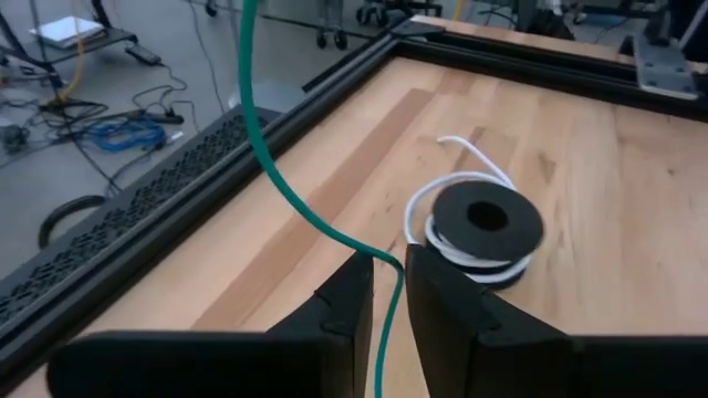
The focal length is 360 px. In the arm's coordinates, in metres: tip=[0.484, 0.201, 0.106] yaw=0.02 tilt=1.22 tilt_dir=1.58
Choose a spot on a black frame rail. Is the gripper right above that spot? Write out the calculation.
Black frame rail: at (331, 82)
Where the gripper would land: below the picture
Error right in the picture ~ -0.038 m
Error up in the picture ~ 0.301 m
Picture right, in the arm's axes = (cos(yaw), sin(yaw)) = (cos(0.02), sin(0.02)) = (1.000, 0.020)
Picture up, in the arm's axes = (-sin(yaw), cos(yaw)) = (-0.020, 1.000)
Move = error right * picture right + error up * picture up = -0.038 * (1.000, 0.020) + 0.301 * (-0.020, 1.000) = (-0.044, 0.300) m
Goal = tip + move = (0.484, 0.201) + (-0.044, 0.300) = (0.440, 0.501) m
Length of the move = sqrt((-0.044)**2 + 0.300**2) = 0.303 m
Lined up (within 0.02 m)? 0.303 >= 0.02, so no
